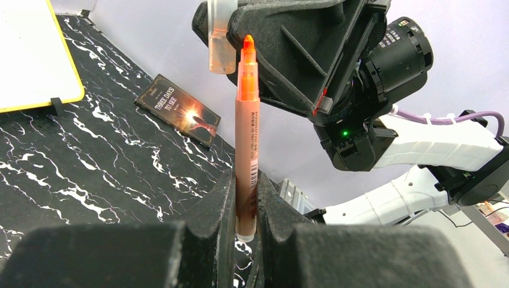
How far does the orange pen at (248, 97) lie from the point of view of this shot? Tell me briefly.
The orange pen at (248, 97) sits 10.9 centimetres from the camera.
If you measured the orange pen at (248, 97) with a tape, what would you get along its longest side? Tell me briefly.
The overall length of the orange pen at (248, 97) works out to 9.7 centimetres.
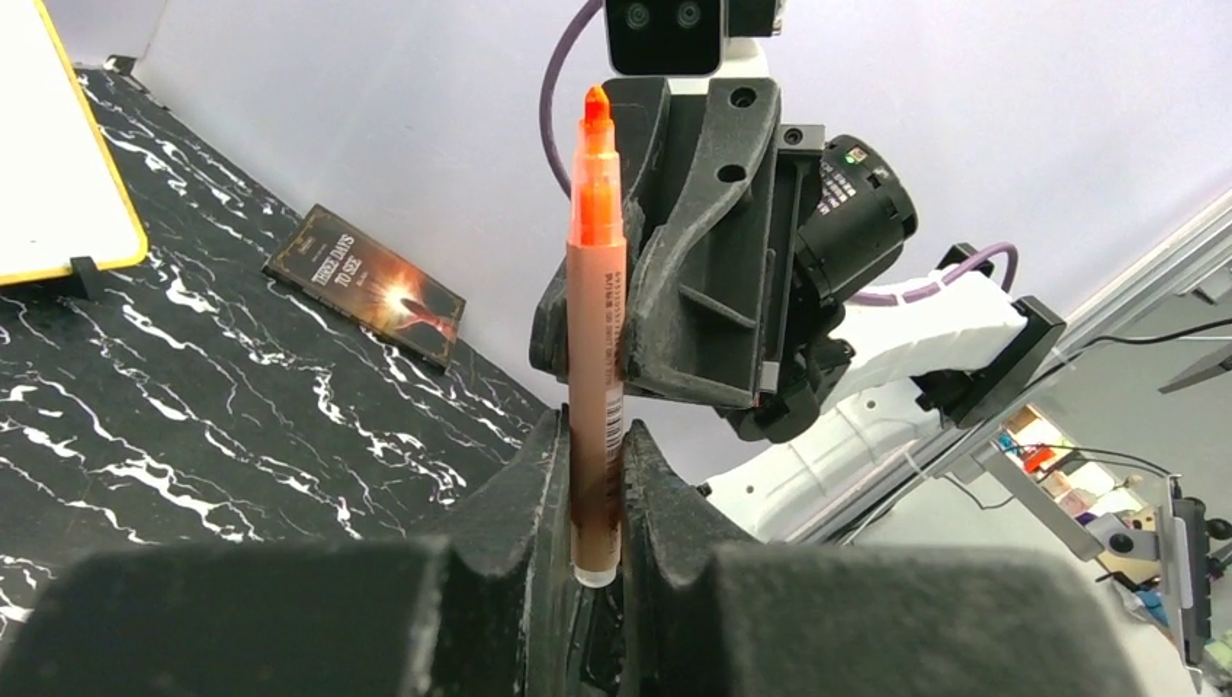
How far does the whiteboard at (66, 206) lie from the point of view of this shot? Tell me briefly.
The whiteboard at (66, 206) sits 43.2 centimetres from the camera.
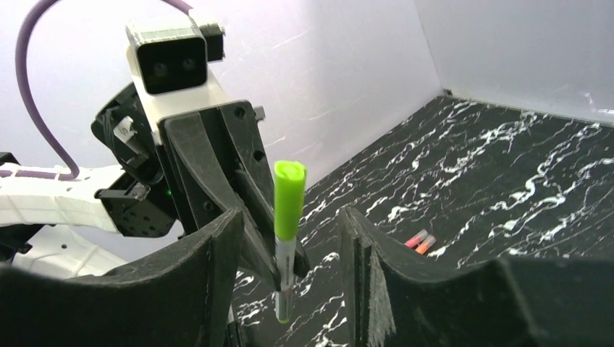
How far does the bright green pen cap at (288, 170) lie from the point of view of this shot? Tell me briefly.
The bright green pen cap at (288, 170) sits 11.9 centimetres from the camera.
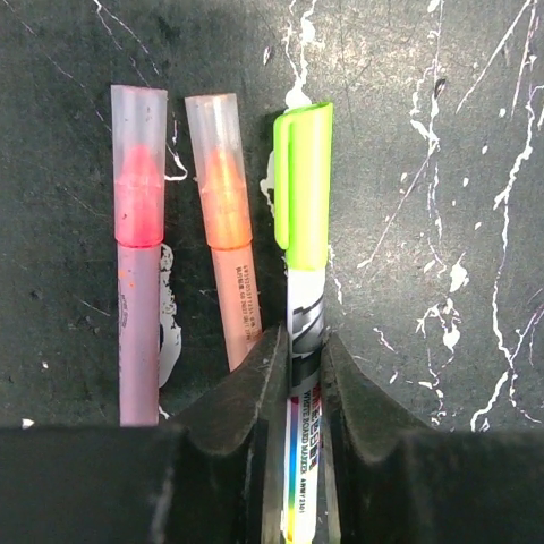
How far does the bright green pen cap at (304, 125) lie from the point of view of this shot? Tell me briefly.
The bright green pen cap at (304, 125) sits 11.4 centimetres from the camera.
